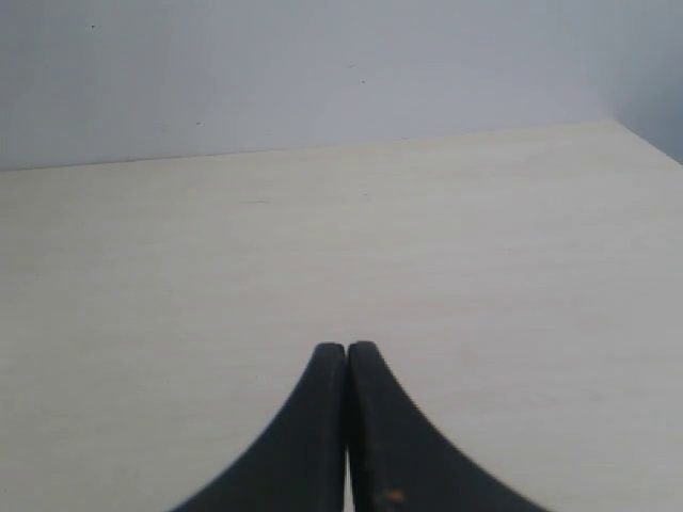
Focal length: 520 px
i need the depth for the spot at (418, 484)
Round it.
I'd say 0.07 m.

Along the viewing direction, how far away is the spot at (609, 411)? Round it.
I'd say 0.32 m.

Estimate depth: the spot at (469, 428). Round it.
0.31 m or so.

Which is nearer in depth, the spot at (209, 350) or the spot at (189, 495)?
Looks like the spot at (189, 495).

Which is the closer of the two, the spot at (118, 138) or the spot at (283, 346)?
That's the spot at (283, 346).

